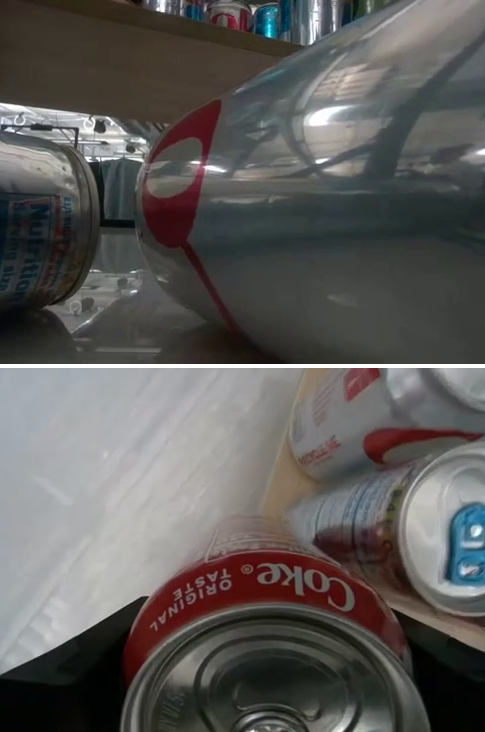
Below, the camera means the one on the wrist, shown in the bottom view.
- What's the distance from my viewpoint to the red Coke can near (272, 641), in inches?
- Approximately 2.4 inches.
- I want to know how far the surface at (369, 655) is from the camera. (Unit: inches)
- Approximately 2.5 inches.
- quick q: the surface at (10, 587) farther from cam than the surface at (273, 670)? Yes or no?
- Yes.
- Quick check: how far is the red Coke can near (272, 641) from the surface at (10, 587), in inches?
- Approximately 14.8 inches.
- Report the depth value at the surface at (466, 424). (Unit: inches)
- Approximately 4.8 inches.
